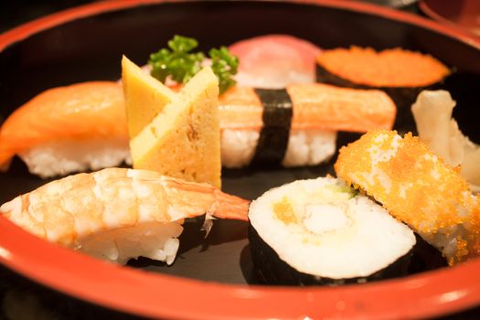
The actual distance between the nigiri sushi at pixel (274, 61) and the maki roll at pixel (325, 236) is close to 0.130 metres.
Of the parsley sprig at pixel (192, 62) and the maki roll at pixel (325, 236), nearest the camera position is the maki roll.
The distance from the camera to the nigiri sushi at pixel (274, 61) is 0.336 metres.
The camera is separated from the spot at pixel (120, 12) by 0.333 metres.
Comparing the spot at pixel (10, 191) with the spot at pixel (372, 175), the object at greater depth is the spot at pixel (10, 191).
